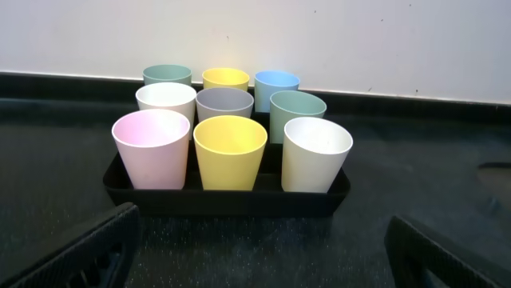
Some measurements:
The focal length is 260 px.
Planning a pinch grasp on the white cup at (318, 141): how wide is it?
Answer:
About 62 millimetres
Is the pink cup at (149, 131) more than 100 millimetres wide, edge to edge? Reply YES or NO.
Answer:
NO
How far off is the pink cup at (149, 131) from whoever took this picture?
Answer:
About 288 millimetres
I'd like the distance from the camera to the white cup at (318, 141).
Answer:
About 304 millimetres
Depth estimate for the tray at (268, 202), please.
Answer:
About 273 millimetres
